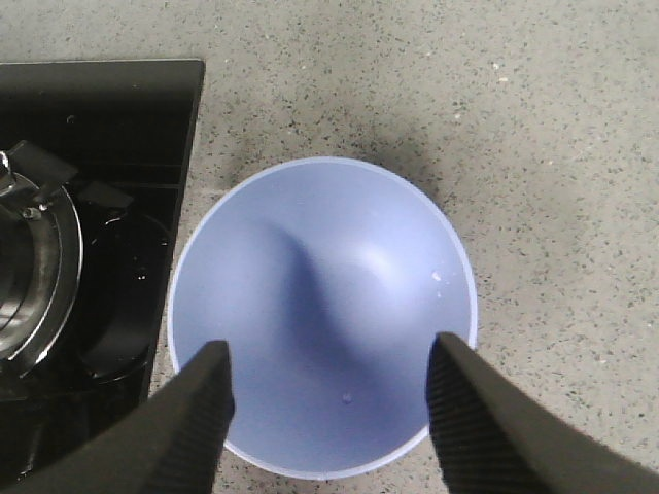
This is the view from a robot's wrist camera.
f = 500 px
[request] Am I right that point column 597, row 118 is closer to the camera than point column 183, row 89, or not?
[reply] yes
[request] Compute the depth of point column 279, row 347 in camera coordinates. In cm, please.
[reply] 29.1 centimetres
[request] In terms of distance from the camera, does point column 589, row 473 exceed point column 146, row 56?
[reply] no
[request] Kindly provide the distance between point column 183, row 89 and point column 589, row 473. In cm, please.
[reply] 35.9 centimetres
